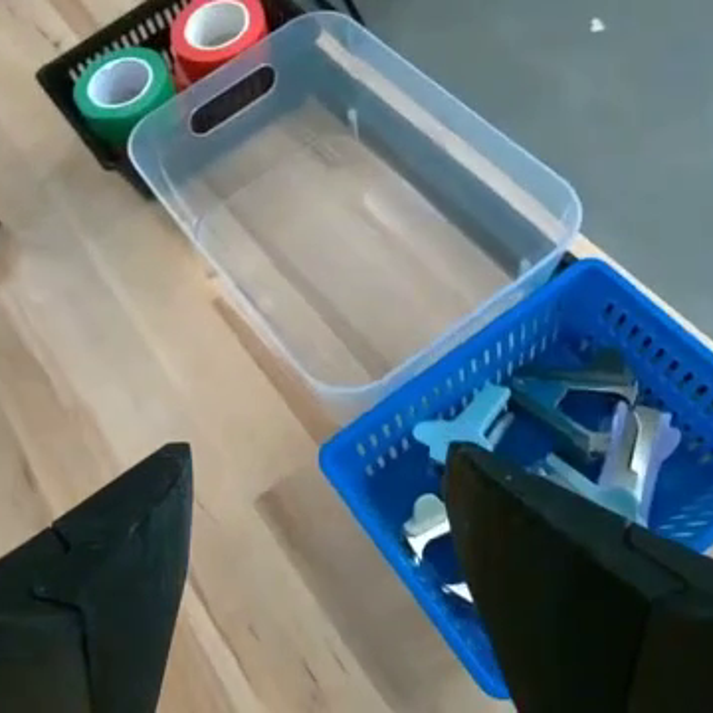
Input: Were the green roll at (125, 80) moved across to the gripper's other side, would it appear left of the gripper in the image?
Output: No.
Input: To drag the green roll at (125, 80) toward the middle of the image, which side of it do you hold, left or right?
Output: Right.
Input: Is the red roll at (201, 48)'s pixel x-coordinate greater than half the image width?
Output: No.
